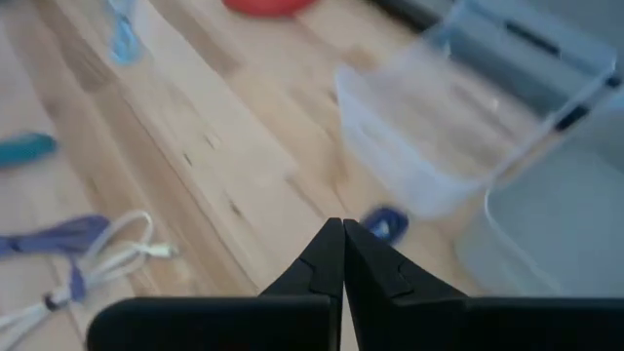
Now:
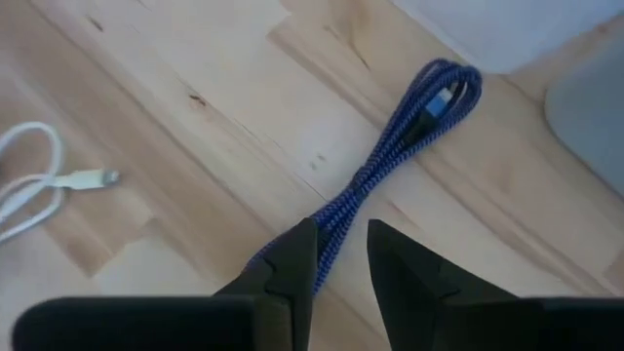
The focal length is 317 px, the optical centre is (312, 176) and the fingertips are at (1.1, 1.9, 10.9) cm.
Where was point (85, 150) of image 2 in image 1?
[163, 233]
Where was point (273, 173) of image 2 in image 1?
[271, 261]
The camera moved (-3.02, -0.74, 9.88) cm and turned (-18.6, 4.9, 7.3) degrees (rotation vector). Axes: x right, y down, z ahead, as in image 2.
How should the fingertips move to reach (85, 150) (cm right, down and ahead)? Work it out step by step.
Same point in image 1: (163, 233)
Lens distortion: small
Corrected for the turn = (163, 233) rotated by (18.6, -4.9, -7.3) degrees = (133, 150)
Parallax in x = 133 - 85 = 48 px
Pixels from centre = 133 - 312 = -179 px
Depth = (focal length · move right - pixels from centre · move ahead) / parallax = (317 · (-3.02) - (-179) · 9.88) / 48 = (-957.34 - (-1768.52)) / 48 = 811.18 / 48 = 16.9 cm
Right of the camera ≈ -12.3 cm
Down from the camera ≈ -1.4 cm
Offset = (right, down, depth) - fingertips = (-12.3, -1.4, 16.9) - (1.1, 1.9, 10.9) = (-13.4, -3.3, 6.0) cm
If I closed now, would that point be between the fingertips? no
